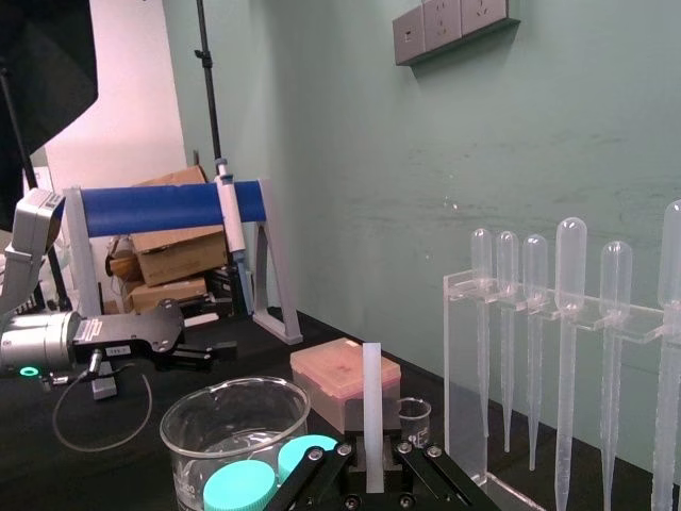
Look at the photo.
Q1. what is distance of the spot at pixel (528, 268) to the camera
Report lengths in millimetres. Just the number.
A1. 251

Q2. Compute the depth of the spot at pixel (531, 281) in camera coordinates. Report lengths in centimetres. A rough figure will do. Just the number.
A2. 25

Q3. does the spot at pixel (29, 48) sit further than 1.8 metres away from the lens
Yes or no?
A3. no

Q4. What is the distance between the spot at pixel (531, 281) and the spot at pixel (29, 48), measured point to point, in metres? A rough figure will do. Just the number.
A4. 1.37

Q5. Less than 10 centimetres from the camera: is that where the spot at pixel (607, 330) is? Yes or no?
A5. no

